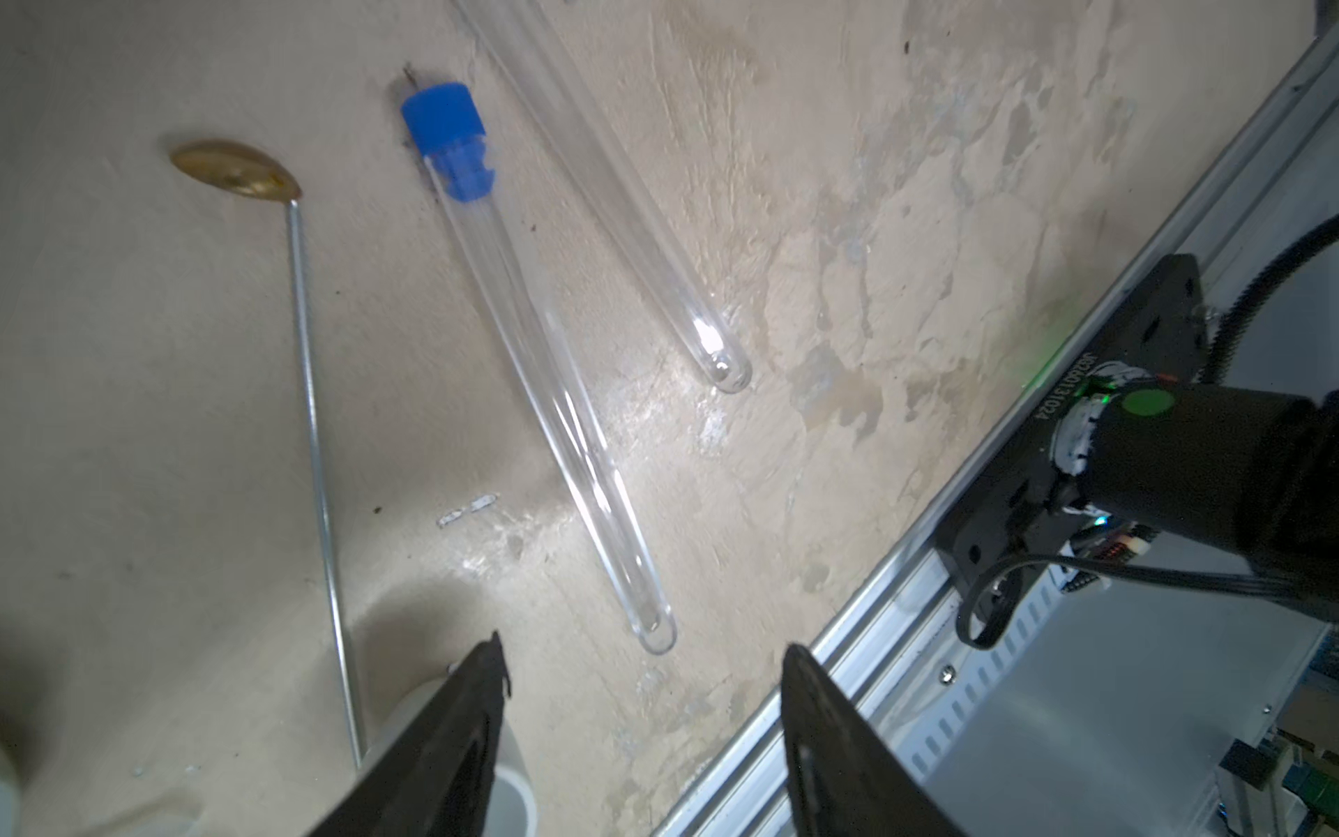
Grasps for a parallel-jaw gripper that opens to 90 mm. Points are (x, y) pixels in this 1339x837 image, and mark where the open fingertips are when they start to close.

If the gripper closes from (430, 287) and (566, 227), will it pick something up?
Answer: No

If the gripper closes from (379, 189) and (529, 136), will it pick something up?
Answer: Yes

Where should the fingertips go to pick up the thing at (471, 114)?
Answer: [[355, 257], [545, 74]]

